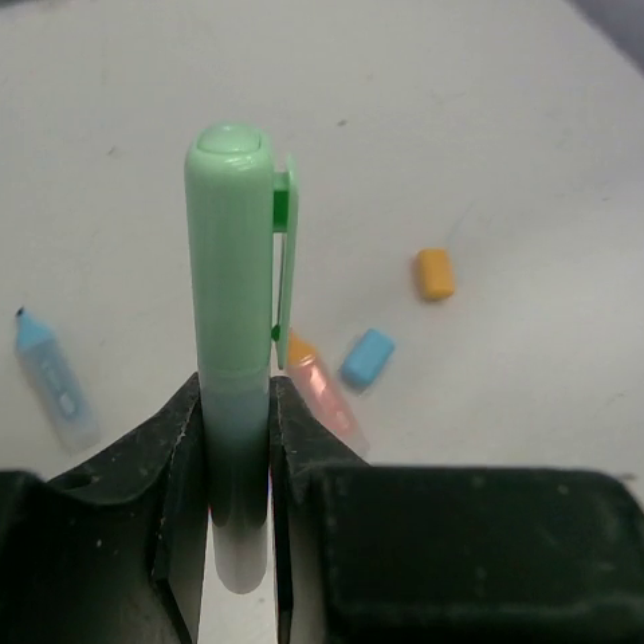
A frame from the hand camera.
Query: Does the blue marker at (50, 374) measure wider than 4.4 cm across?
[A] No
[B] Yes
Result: A
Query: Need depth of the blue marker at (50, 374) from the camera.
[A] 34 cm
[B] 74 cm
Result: A
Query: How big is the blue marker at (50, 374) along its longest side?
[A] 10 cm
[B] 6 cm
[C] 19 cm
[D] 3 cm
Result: A
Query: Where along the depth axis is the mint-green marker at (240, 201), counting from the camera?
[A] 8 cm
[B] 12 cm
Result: A
